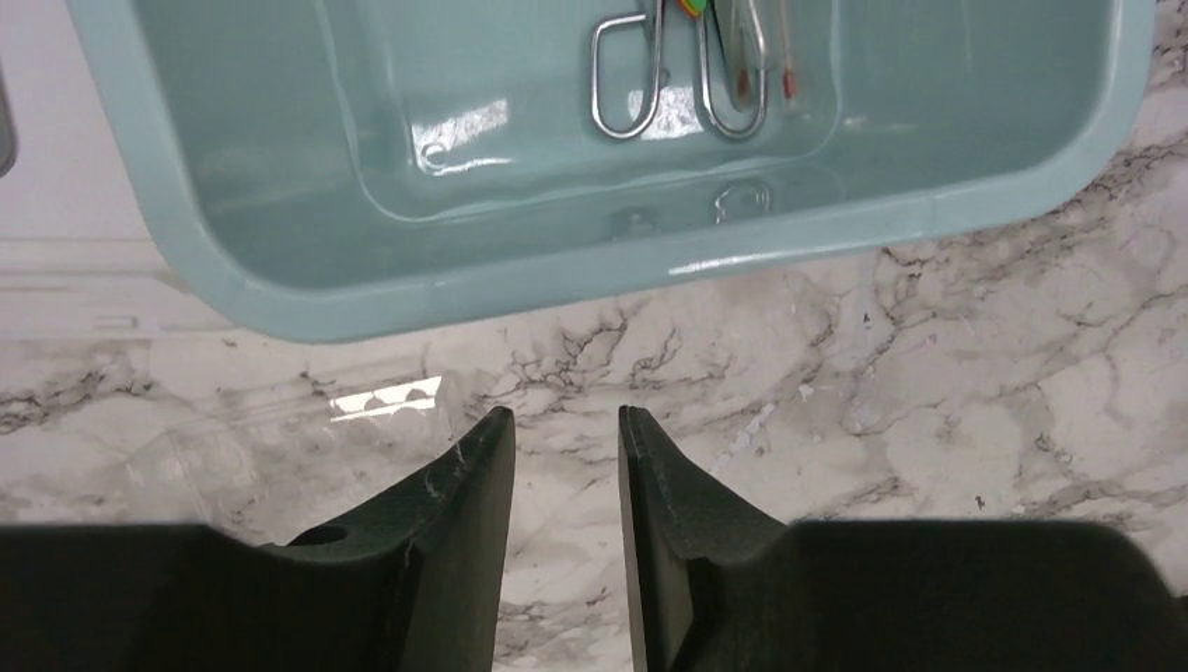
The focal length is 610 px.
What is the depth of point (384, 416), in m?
0.280
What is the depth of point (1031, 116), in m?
0.145
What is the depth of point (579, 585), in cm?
31.7
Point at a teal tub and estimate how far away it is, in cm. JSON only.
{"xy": [385, 185], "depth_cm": 25.2}
